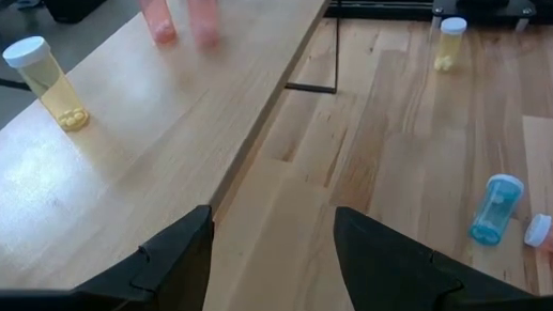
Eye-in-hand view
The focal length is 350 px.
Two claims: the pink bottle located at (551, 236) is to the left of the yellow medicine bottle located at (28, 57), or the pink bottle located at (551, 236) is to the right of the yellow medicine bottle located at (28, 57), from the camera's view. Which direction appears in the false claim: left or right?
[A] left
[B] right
[A] left
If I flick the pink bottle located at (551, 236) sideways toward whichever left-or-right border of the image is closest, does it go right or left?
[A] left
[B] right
[B] right
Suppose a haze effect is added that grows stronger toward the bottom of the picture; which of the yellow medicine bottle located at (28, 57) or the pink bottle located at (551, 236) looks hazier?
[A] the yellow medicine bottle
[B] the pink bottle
[B] the pink bottle
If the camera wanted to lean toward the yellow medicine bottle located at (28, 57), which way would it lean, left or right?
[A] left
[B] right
[A] left
